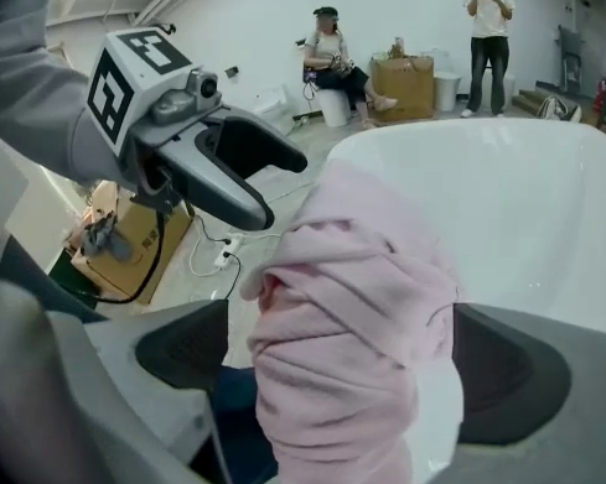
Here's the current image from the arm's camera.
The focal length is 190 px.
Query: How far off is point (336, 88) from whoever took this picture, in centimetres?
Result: Maybe 148.9 cm.
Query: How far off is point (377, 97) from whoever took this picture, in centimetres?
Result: Maybe 137.5 cm.
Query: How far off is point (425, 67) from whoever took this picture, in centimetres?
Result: Maybe 107.0 cm.
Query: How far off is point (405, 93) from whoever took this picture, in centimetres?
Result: Maybe 133.0 cm.
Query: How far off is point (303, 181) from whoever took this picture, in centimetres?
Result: Maybe 136.5 cm.
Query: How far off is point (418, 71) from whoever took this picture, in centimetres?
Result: Maybe 111.9 cm.
